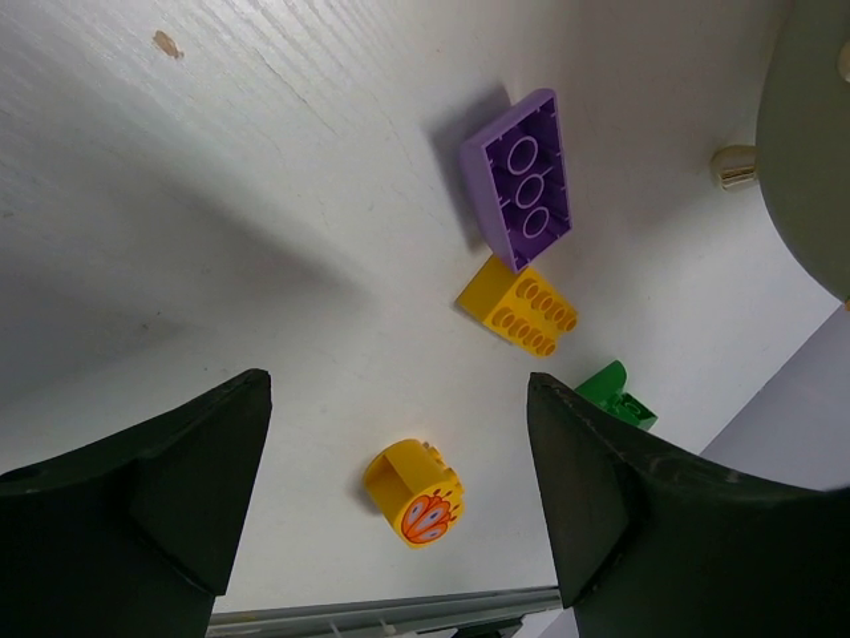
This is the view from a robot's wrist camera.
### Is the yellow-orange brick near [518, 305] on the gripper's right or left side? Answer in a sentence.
With respect to the fingers, the yellow-orange brick near [518, 305] is located on the right.

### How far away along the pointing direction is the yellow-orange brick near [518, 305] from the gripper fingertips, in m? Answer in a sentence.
Ignoring sideways offset, the yellow-orange brick near [518, 305] is ahead of the fingertips along the gripper's pointing direction by 0.070 m.

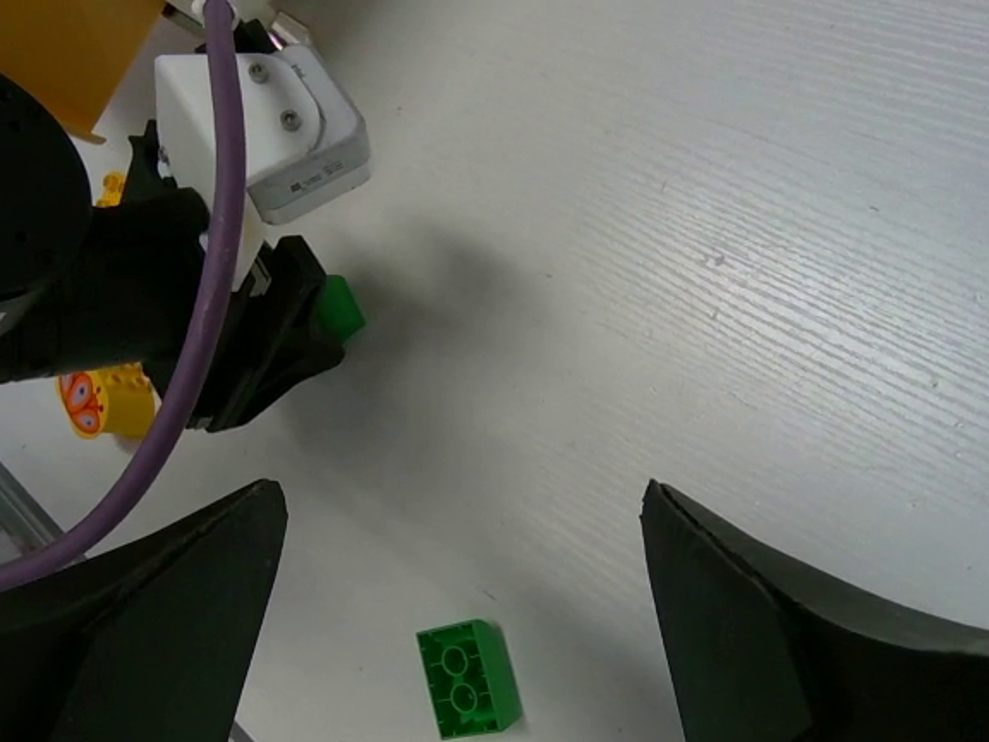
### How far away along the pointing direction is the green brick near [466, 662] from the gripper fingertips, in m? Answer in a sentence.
Ignoring sideways offset, the green brick near [466, 662] is ahead of the fingertips along the gripper's pointing direction by 0.022 m.

